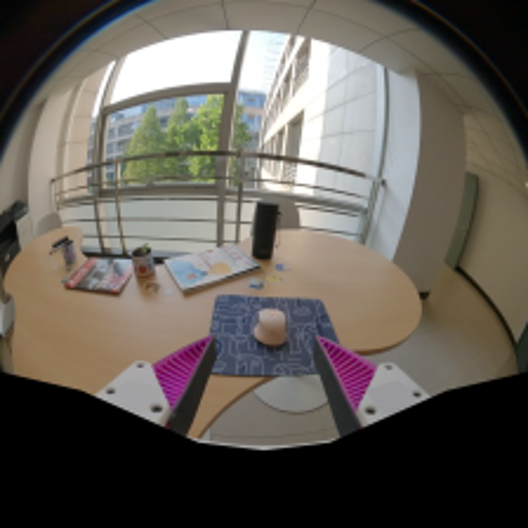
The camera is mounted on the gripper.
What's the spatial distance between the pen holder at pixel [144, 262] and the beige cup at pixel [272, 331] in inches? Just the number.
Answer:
17
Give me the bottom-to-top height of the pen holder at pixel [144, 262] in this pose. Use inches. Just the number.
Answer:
3
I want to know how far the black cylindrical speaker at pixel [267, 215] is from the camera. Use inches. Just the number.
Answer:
28
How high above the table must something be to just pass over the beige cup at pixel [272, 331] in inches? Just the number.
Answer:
2
